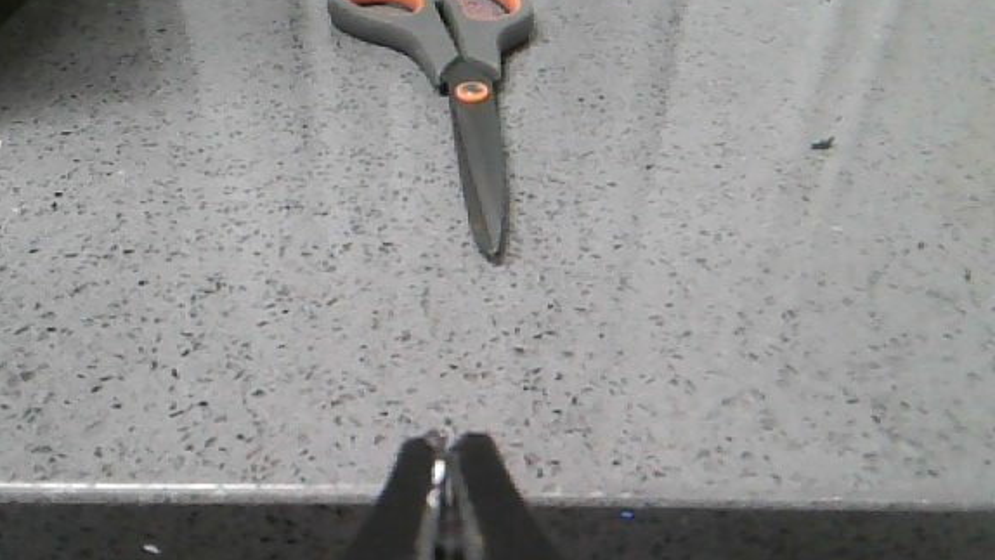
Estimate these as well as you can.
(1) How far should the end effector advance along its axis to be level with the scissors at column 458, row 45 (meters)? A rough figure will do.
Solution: Looks like 0.22 meters.
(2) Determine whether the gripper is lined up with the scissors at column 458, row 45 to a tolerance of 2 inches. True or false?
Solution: True
